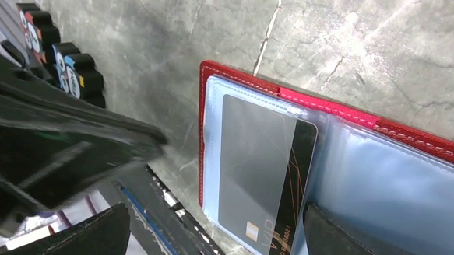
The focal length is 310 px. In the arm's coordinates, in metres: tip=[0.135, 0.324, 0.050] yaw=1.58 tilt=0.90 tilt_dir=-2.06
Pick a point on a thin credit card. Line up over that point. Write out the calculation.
Thin credit card: pixel (267, 145)
Spot straight below the gripper: (254, 192)
Offset right in the image ≈ 0.007 m
Offset up in the image ≈ 0.029 m
Image right, in the arm's axes = (cos(yaw), sin(yaw)) = (cos(1.58), sin(1.58)) = (-0.009, 1.000)
Image up, in the arm's axes = (-sin(yaw), cos(yaw)) = (-1.000, -0.009)
Move = offset right * image right + offset up * image up = 0.007 * (-0.009, 1.000) + 0.029 * (-1.000, -0.009) = (-0.029, 0.007) m
New position = tip + move = (0.135, 0.324) + (-0.029, 0.007) = (0.106, 0.331) m
Distance to move = sqrt((-0.029)^2 + 0.007^2) = 0.030 m
Lined up already (within 0.02 m)? 0.030 >= 0.02, so no
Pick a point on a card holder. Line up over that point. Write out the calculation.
Card holder: pixel (392, 179)
Spot straight below the gripper: (254, 192)
Offset right in the image ≈ 0.062 m
Offset up in the image ≈ 0.031 m
Image right, in the arm's axes = (cos(yaw), sin(yaw)) = (cos(1.58), sin(1.58)) = (-0.009, 1.000)
Image up, in the arm's axes = (-sin(yaw), cos(yaw)) = (-1.000, -0.009)
Move = offset right * image right + offset up * image up = 0.062 * (-0.009, 1.000) + 0.031 * (-1.000, -0.009) = (-0.032, 0.062) m
New position = tip + move = (0.135, 0.324) + (-0.032, 0.062) = (0.103, 0.386) m
Distance to move = sqrt((-0.032)^2 + 0.062^2) = 0.070 m
Lined up already (within 0.02 m)? 0.070 >= 0.02, so no
